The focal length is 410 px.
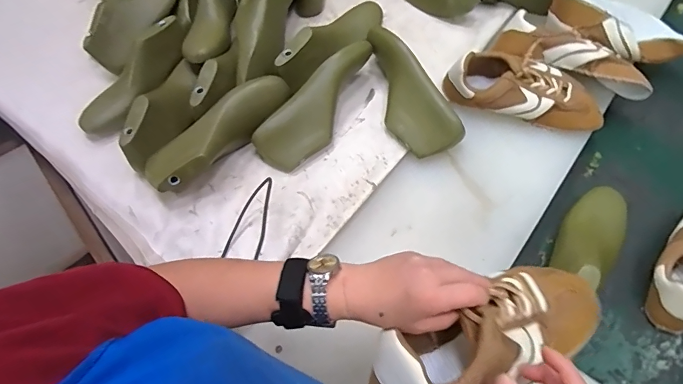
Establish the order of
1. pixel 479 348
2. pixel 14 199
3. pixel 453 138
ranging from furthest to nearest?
pixel 14 199 > pixel 453 138 > pixel 479 348

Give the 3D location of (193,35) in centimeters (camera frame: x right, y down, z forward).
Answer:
(-27.7, -29.2, 76.8)

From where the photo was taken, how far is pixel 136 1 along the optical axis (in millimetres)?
764

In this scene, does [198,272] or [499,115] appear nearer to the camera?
[198,272]

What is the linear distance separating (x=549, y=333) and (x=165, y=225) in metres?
0.55

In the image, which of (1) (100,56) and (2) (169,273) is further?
(1) (100,56)

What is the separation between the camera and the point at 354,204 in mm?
644

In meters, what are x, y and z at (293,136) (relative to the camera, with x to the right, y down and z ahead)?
(-0.079, -0.091, 0.678)

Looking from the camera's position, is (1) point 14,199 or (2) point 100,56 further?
(1) point 14,199

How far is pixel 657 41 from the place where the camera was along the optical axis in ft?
2.36

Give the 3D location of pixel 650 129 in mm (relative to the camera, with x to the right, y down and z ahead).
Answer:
(544, -110, 723)

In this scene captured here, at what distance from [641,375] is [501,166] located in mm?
342

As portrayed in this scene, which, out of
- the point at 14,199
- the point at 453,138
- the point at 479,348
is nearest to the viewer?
the point at 479,348

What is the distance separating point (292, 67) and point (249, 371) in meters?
0.55

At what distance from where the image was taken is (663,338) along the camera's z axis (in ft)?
1.88

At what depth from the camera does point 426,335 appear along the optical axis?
16.42 inches

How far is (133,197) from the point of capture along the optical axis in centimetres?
67.1

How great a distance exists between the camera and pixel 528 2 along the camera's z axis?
76.0 cm

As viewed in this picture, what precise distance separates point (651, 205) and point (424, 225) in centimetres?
38.6

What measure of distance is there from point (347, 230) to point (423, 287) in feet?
0.93

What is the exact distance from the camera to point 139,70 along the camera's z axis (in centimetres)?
75.9

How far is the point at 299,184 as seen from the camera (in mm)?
673

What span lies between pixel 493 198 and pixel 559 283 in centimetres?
23.1
